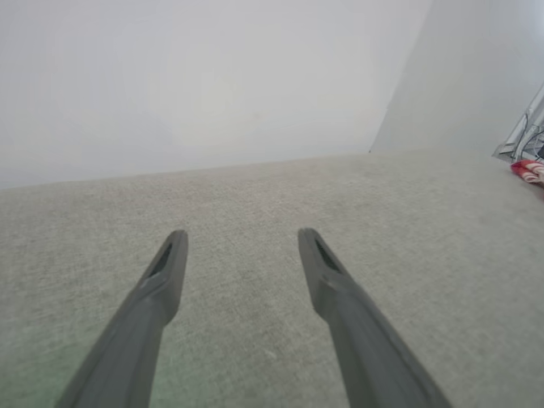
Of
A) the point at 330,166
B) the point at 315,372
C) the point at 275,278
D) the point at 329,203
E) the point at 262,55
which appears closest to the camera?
the point at 315,372

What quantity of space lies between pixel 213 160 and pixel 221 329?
0.366 m

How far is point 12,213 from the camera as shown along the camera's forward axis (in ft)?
0.554

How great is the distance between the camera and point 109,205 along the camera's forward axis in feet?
0.629

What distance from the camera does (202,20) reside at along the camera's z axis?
340 millimetres

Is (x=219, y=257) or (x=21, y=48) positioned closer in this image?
(x=219, y=257)

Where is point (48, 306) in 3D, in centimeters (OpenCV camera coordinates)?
(-10.8, 5.0, 12.4)

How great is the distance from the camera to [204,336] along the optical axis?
0.128 metres

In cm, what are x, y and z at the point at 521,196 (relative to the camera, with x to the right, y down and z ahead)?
(28.6, -0.8, 34.0)

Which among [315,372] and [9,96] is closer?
[315,372]

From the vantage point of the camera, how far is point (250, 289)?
15.4cm

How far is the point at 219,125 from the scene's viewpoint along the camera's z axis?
43.7 cm

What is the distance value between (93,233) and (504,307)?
0.256 metres

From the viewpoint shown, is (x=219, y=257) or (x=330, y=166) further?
(x=330, y=166)

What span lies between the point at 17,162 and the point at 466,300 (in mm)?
452

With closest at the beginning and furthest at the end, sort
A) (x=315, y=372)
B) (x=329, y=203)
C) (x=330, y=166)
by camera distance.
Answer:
(x=315, y=372) → (x=329, y=203) → (x=330, y=166)

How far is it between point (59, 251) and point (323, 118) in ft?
1.686

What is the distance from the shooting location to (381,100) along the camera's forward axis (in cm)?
64.4

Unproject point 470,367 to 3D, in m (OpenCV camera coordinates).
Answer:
(0.094, 0.078, 0.141)

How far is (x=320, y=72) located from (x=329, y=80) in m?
0.030

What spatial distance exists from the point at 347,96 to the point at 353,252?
1.529 feet

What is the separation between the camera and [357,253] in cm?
19.4

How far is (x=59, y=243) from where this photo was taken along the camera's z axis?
155mm
